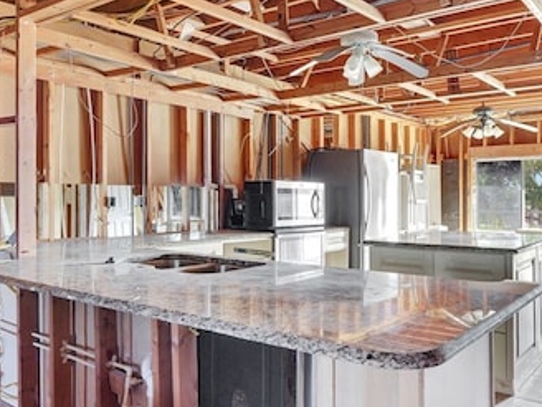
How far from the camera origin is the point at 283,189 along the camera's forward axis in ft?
15.3

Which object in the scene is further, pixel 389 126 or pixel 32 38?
pixel 389 126

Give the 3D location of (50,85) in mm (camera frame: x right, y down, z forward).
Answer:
(-1641, -892, 3975)

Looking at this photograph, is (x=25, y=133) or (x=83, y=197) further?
(x=83, y=197)

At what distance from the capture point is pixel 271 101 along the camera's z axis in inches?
198

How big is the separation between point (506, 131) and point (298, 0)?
582 centimetres

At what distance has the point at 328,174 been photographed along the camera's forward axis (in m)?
5.78

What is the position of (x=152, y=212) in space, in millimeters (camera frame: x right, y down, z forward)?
(-1029, 81, 4597)

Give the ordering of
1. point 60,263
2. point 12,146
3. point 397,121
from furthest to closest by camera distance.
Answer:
point 397,121 → point 12,146 → point 60,263

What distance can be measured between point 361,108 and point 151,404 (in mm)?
4414

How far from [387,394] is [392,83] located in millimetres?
3047

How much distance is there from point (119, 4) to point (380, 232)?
3.65m

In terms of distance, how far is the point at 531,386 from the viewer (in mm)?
3299

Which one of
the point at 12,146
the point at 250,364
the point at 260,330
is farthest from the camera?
the point at 12,146

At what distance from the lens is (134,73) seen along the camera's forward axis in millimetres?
4210

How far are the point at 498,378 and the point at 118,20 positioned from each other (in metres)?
3.35

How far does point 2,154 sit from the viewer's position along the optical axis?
12.3ft

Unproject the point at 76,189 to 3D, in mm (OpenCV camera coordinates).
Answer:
(-1507, -111, 4134)

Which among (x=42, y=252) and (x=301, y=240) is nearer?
(x=42, y=252)

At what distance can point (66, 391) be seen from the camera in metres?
2.57

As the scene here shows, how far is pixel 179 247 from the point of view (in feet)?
11.7

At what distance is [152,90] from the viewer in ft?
15.1

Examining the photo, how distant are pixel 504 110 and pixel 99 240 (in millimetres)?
4777
